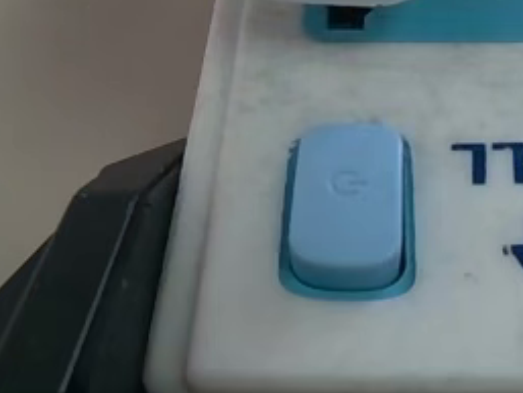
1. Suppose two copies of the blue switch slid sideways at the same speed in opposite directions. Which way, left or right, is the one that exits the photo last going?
Left
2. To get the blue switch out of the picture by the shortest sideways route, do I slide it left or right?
Right
